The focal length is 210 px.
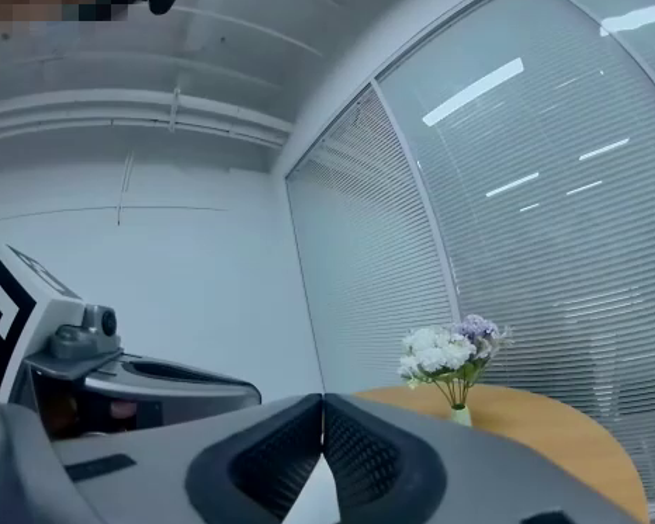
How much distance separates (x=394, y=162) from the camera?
98.4 centimetres

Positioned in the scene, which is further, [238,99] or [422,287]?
[238,99]

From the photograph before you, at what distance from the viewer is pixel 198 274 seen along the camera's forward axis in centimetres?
132.0

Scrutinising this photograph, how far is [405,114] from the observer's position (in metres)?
0.925

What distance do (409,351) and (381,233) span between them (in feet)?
2.397

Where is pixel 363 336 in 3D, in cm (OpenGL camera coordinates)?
(19.8, -40.9, -111.2)

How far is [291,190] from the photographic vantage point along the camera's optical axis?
1.725 metres

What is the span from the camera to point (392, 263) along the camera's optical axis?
0.990 metres

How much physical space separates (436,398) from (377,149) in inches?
45.81

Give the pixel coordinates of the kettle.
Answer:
(307, 505)

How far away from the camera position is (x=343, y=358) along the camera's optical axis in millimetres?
1222

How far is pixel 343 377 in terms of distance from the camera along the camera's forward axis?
121.8 cm

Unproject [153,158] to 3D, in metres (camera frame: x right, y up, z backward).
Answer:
(-1.442, 0.901, -1.406)

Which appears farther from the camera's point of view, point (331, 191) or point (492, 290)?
point (331, 191)

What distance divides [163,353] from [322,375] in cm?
107.5

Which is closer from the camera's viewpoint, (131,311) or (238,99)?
(131,311)

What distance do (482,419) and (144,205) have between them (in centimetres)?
213.1

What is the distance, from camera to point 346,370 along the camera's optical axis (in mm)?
1202
